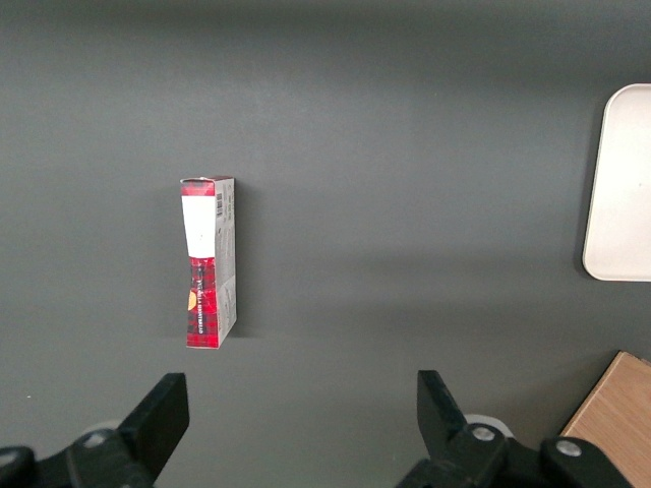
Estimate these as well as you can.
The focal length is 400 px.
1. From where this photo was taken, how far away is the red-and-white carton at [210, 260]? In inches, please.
Looks like 17.4 inches.
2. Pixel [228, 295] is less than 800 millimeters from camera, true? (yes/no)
Yes.
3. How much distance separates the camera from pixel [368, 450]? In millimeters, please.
Roughly 598 millimeters from the viewpoint.
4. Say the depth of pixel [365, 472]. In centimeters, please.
Pixel [365, 472] sits about 60.5 centimeters away.
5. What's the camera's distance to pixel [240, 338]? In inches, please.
Roughly 22.1 inches.
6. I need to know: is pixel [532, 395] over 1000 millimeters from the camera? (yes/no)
No.
